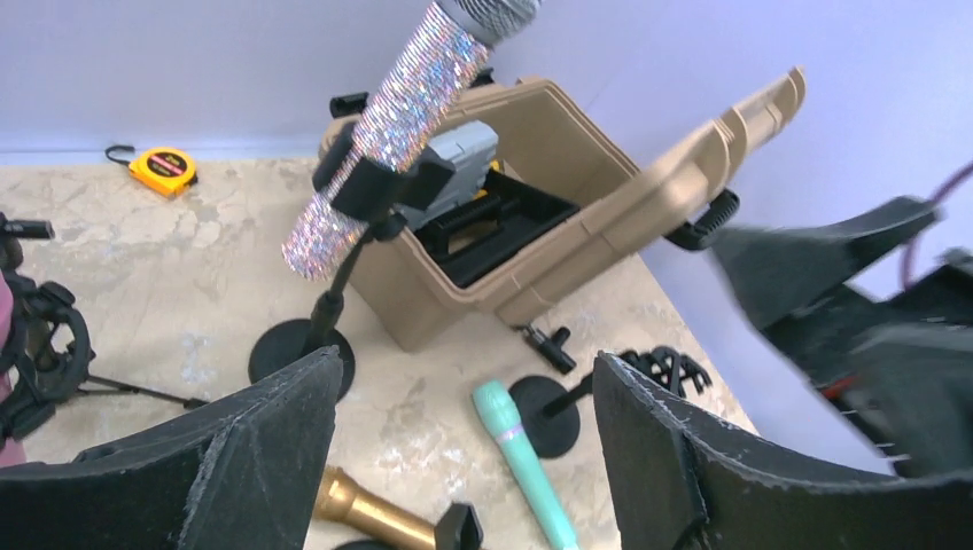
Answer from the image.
Input: Say right or left: where are the gripper jaws relative to the glittery microphone at pixel column 391, row 138 in the photo?
Output: right
Input: Tell me if the fingertips are on the left or right side of the gold microphone at pixel column 367, row 515 as seen in the image.
Output: right
Input: Compared to the glittery microphone at pixel column 391, row 138, is the gold microphone at pixel column 367, row 515 down or up on screen?
Output: down
